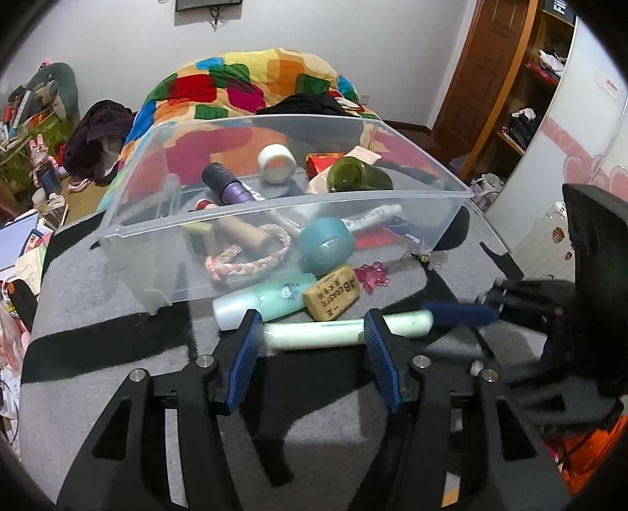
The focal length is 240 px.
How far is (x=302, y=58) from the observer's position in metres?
0.663

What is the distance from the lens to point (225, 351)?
83mm

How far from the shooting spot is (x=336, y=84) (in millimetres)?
783

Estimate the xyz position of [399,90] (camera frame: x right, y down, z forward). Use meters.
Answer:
(0.759, -1.454, 1.692)

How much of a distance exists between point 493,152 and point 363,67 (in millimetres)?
1159

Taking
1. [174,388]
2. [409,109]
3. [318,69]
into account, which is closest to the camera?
[174,388]

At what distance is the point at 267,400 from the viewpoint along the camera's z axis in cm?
11.4

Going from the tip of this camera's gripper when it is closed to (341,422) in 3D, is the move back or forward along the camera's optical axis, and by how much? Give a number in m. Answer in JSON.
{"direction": "back", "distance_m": 0.021}

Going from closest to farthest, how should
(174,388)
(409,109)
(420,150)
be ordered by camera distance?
1. (174,388)
2. (420,150)
3. (409,109)

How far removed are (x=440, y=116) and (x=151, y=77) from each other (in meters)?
2.462

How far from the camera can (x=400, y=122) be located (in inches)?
79.26

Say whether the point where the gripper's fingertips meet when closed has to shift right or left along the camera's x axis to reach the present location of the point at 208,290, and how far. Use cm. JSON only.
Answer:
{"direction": "left", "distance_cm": 7.0}

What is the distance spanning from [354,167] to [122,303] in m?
0.210

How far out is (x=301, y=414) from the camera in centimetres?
11.1

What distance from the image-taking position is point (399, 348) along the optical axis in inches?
3.34

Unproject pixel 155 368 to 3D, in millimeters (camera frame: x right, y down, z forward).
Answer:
(-97, 70, 111)

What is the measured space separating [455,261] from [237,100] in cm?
72.0

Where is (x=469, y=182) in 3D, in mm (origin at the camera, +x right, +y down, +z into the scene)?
(1020, -464, 1301)

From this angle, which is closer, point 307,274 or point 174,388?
point 174,388

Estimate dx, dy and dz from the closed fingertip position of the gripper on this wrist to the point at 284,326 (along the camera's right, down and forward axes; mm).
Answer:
(-17, 7, 4)

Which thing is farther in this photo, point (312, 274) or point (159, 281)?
point (312, 274)

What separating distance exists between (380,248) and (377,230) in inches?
0.96

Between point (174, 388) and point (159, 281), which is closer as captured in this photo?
point (174, 388)

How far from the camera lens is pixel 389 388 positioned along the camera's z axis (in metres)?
0.071

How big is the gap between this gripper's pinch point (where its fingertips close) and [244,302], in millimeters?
44

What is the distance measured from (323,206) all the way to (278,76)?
79.6 centimetres

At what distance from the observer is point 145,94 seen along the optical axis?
1.022 meters
